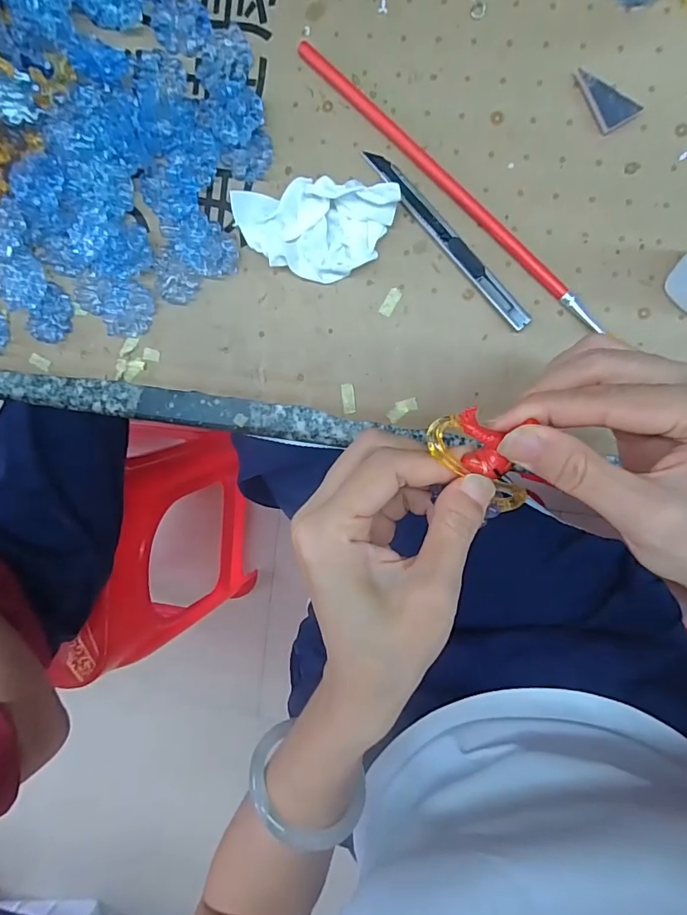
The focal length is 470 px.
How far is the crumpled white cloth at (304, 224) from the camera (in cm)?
28.0
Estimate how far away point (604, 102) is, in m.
0.259
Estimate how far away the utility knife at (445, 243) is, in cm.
27.9
